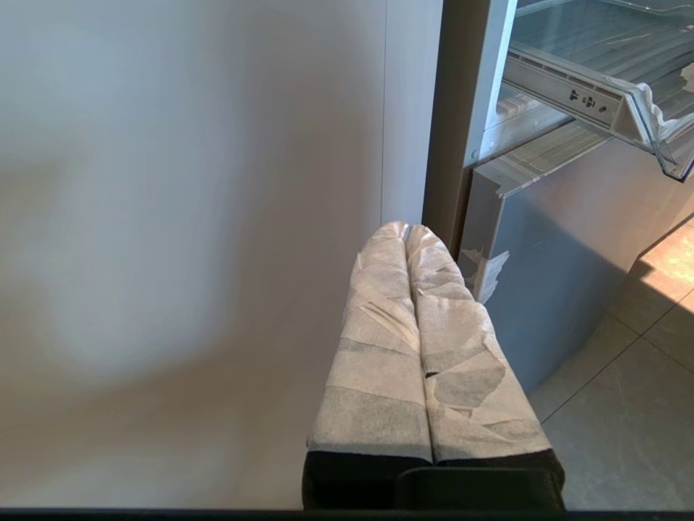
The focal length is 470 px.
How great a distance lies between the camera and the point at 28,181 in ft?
0.98

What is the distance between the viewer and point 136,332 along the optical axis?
1.357 ft

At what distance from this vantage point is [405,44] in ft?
1.34

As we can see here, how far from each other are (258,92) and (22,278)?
0.713 feet

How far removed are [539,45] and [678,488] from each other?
999mm

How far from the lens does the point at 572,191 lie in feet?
1.96

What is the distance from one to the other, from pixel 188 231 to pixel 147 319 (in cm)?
9.5

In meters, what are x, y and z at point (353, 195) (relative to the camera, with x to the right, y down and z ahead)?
(0.007, -0.065, 0.475)

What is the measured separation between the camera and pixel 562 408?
113.2 cm

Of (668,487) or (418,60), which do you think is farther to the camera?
(668,487)

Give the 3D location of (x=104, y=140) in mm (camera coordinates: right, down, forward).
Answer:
(-152, -75, 298)

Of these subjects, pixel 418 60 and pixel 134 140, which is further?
pixel 418 60

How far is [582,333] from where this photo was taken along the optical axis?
1122 millimetres

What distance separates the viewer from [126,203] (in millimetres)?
331

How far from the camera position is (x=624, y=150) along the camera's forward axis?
62.3 cm

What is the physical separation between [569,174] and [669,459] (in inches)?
34.34

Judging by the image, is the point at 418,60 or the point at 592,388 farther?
the point at 592,388

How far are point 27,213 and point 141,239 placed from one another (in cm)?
7.2

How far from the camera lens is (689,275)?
1.39 metres

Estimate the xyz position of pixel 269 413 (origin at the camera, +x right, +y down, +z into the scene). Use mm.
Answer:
(-102, 200, 611)

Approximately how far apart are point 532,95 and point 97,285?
46.9 centimetres

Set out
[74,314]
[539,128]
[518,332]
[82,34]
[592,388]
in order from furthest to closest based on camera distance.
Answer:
[592,388], [518,332], [539,128], [74,314], [82,34]

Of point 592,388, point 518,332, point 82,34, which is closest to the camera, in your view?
point 82,34
